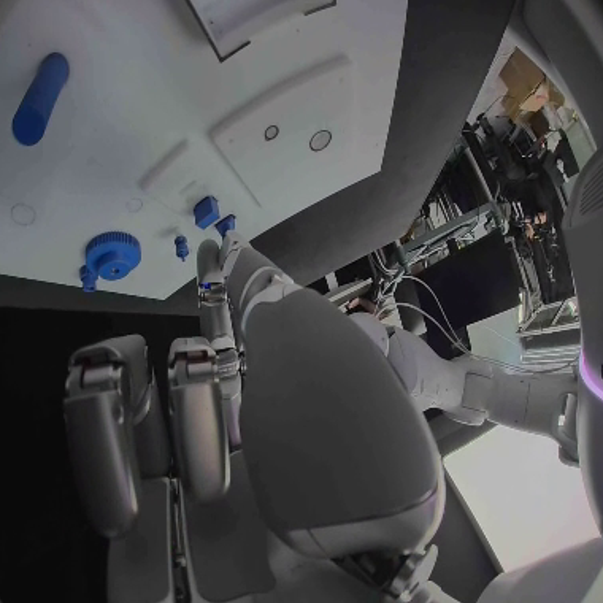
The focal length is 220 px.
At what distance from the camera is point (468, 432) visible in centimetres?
219.2

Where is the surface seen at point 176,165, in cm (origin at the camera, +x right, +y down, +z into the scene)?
(-9.7, -8.8, 14.1)

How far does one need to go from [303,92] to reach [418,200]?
397 mm

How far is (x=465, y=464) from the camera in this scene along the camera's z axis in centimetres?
195.5

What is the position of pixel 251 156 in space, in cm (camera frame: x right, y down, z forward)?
(-4.2, -10.2, 16.8)

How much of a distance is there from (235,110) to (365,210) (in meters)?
0.31

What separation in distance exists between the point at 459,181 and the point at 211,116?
1.57m

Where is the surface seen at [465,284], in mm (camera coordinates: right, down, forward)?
(1004, -94, 1100)

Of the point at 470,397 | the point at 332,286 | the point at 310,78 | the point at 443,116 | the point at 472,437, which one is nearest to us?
the point at 310,78

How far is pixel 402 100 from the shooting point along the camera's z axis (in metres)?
0.17

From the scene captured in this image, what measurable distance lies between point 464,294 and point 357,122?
133.2cm

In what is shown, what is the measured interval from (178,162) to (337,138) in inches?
5.81

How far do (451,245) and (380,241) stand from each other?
91.0 centimetres

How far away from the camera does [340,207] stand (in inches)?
13.30

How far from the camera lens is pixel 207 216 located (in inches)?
7.18

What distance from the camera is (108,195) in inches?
4.85

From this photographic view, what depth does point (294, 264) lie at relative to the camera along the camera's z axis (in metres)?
0.48

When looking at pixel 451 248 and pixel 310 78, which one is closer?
pixel 310 78

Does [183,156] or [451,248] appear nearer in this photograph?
[183,156]

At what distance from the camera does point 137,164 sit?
12.0cm

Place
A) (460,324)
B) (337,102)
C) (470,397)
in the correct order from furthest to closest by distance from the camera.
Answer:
(460,324) → (470,397) → (337,102)

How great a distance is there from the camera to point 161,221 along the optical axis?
18.2 centimetres

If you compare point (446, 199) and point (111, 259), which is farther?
point (446, 199)
